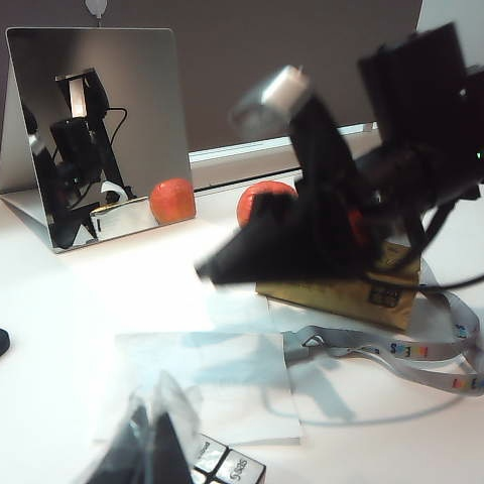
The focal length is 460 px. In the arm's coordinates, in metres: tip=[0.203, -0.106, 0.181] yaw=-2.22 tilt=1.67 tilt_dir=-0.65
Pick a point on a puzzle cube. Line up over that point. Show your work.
Puzzle cube: pixel (221, 467)
Going straight down, the gripper lands: below the image
Error right in the image ≈ 0.018 m
Error up in the image ≈ 0.079 m
Image right, in the arm's axes = (cos(yaw), sin(yaw)) = (cos(-2.22), sin(-2.22)) = (-0.605, -0.797)
Image up, in the arm's axes = (-sin(yaw), cos(yaw)) = (0.797, -0.605)
Move = error right × image right + error up × image up = 0.018 × (-0.605, -0.797) + 0.079 × (0.797, -0.605) = (0.052, -0.062) m
Target = tip + move = (0.203, -0.106) + (0.052, -0.062) = (0.255, -0.168) m
Distance to move = √(0.052² + (-0.062)²) = 0.081 m
Lined up to begin with (within 0.02 m)? 0.081 ≥ 0.02, so no
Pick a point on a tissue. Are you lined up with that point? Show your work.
Tissue: pixel (206, 383)
Going straight down, the gripper lands: below the image
Error right in the image ≈ 0.012 m
Error up in the image ≈ 0.190 m
Image right, in the arm's axes = (cos(yaw), sin(yaw)) = (cos(-2.22), sin(-2.22)) = (-0.605, -0.797)
Image up, in the arm's axes = (-sin(yaw), cos(yaw)) = (0.797, -0.605)
Move = error right × image right + error up × image up = 0.012 × (-0.605, -0.797) + 0.190 × (0.797, -0.605) = (0.144, -0.125) m
Target = tip + move = (0.203, -0.106) + (0.144, -0.125) = (0.347, -0.231) m
Distance to move = √(0.144² + (-0.125)²) = 0.191 m
Lined up (within 0.02 m)? 0.191 ≥ 0.02, so no
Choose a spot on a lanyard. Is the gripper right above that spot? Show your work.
Lanyard: pixel (407, 351)
Going straight down, the gripper lands: below the image
Error right in the image ≈ 0.167 m
Error up in the image ≈ 0.222 m
Image right, in the arm's axes = (cos(yaw), sin(yaw)) = (cos(-2.22), sin(-2.22)) = (-0.605, -0.797)
Image up, in the arm's axes = (-sin(yaw), cos(yaw)) = (0.797, -0.605)
Move = error right × image right + error up × image up = 0.167 × (-0.605, -0.797) + 0.222 × (0.797, -0.605) = (0.076, -0.267) m
Target = tip + move = (0.203, -0.106) + (0.076, -0.267) = (0.279, -0.373) m
Distance to move = √(0.076² + (-0.267)²) = 0.278 m
Lined up (within 0.02 m)? 0.278 ≥ 0.02, so no
